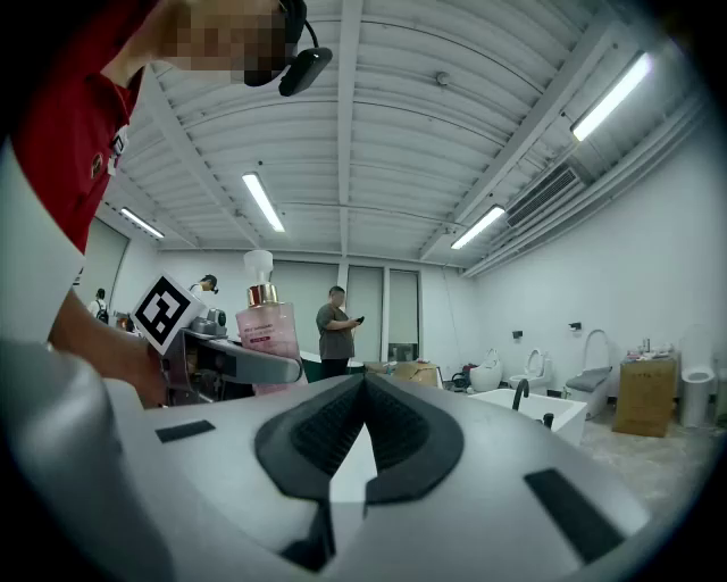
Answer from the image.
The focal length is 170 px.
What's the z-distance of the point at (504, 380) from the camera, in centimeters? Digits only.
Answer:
270.2
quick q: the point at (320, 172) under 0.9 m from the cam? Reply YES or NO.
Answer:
NO
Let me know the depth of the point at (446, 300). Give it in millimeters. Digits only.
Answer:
3856
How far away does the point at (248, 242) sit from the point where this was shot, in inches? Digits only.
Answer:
139.3
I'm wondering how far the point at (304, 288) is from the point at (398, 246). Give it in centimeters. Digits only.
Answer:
225.9
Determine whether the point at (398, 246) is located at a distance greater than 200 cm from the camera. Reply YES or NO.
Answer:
YES
